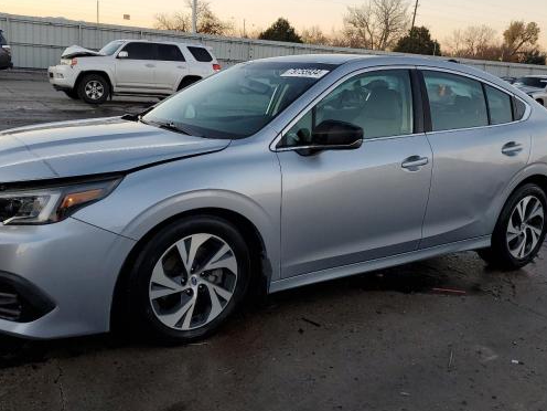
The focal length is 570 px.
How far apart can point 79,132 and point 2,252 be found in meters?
1.18

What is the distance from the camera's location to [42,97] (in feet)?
53.5

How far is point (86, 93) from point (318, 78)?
42.6ft

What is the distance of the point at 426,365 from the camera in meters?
3.12

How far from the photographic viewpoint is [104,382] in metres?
2.67

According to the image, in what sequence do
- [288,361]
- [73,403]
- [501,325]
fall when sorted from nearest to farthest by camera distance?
[73,403], [288,361], [501,325]

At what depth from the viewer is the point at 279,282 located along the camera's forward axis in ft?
10.9

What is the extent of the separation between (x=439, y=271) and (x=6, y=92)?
52.9ft

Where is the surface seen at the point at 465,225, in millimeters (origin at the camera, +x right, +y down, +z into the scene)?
(1392, 146, 4199)

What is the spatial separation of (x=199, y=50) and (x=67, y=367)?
584 inches

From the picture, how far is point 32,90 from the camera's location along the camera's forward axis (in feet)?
61.7

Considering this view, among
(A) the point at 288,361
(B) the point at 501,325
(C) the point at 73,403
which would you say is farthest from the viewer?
(B) the point at 501,325

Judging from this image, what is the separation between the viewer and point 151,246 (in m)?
2.78

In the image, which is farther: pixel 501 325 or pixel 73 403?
pixel 501 325

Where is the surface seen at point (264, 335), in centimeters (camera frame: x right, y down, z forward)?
(-6, 74, 327)

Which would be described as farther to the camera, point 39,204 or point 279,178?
point 279,178

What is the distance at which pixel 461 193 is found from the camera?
13.3 feet

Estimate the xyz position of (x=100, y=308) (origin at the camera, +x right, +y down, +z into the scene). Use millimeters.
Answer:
(-839, 501, 2737)

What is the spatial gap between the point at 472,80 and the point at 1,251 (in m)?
3.50

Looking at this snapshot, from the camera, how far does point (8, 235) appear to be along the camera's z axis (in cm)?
252

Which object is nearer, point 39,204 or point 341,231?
point 39,204

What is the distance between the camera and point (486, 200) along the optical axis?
425 centimetres

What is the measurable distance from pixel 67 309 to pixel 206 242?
77 cm
